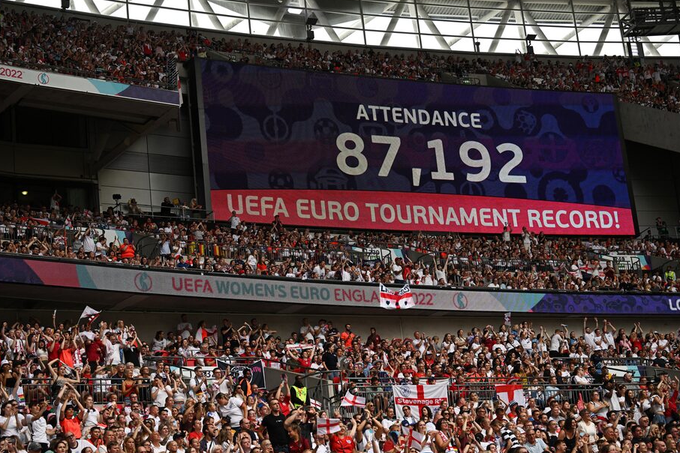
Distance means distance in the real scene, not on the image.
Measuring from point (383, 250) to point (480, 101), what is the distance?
9.05 m

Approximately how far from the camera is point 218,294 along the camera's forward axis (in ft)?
84.7

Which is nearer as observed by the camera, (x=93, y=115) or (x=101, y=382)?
(x=101, y=382)

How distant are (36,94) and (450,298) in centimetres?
1326

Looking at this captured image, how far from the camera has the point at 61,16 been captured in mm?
32109

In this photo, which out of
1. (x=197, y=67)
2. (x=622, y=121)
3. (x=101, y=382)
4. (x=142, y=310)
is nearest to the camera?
(x=101, y=382)

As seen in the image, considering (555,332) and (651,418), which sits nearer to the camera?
(651,418)

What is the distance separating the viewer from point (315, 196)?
33065mm

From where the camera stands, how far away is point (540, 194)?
36628 mm

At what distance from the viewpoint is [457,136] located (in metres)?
36.0

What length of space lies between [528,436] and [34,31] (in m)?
20.4

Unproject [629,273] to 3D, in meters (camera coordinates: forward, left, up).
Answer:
(33.47, -9.83, -1.59)

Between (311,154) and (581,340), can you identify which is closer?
(581,340)

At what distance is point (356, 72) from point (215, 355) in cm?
1717

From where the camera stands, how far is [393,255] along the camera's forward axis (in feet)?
102

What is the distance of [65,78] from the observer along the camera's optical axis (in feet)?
89.2

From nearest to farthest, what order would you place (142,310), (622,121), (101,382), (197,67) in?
1. (101,382)
2. (142,310)
3. (197,67)
4. (622,121)

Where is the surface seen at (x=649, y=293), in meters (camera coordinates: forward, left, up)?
(32.28, -10.14, -2.20)

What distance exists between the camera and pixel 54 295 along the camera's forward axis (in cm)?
2423

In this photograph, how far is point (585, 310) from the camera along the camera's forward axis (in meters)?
31.3

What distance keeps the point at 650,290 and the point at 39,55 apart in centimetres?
2044

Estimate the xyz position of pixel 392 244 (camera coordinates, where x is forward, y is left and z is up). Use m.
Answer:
(31.66, -1.68, -0.57)

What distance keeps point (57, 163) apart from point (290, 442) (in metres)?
18.4
